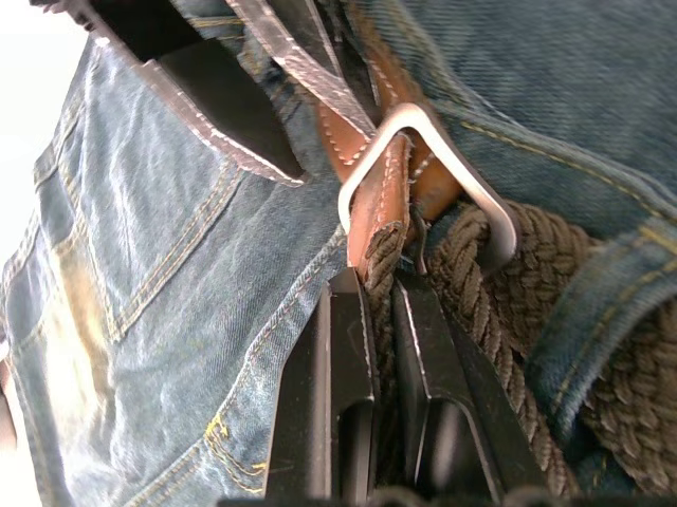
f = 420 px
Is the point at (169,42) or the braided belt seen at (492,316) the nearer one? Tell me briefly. The braided belt seen at (492,316), it seems.
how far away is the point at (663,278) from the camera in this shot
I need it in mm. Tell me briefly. 70 millimetres or so.
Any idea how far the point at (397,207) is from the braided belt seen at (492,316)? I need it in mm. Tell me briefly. The distance is about 29 millimetres.
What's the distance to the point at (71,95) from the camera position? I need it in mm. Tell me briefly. Somewhere near 274 millimetres.
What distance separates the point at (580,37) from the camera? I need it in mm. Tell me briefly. It's roughly 96 millimetres from the lens.
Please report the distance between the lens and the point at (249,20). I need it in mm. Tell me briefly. Approximately 95 millimetres.
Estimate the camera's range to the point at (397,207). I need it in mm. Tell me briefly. About 88 millimetres from the camera.
